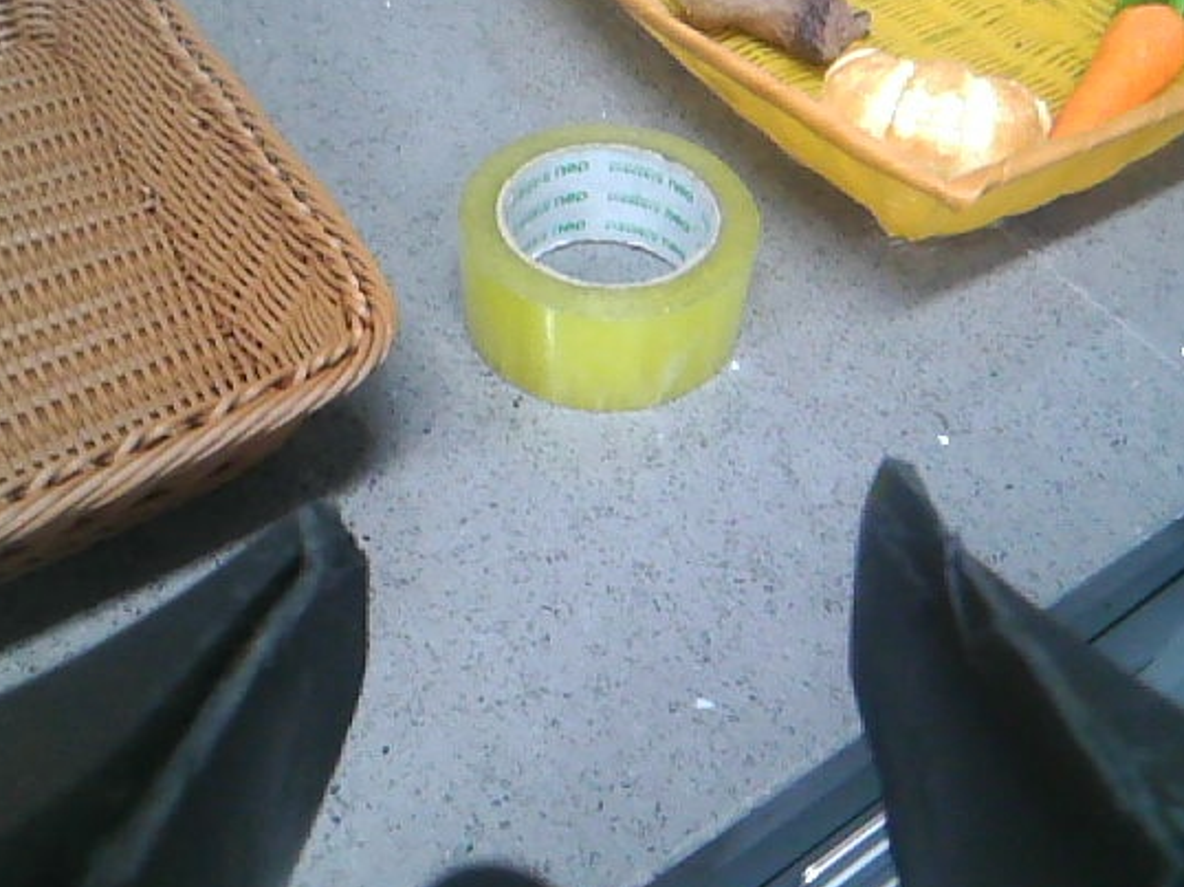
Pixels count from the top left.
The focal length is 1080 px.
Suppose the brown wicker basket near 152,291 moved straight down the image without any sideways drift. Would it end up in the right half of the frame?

No

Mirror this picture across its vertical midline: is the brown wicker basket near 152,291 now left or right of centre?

Right

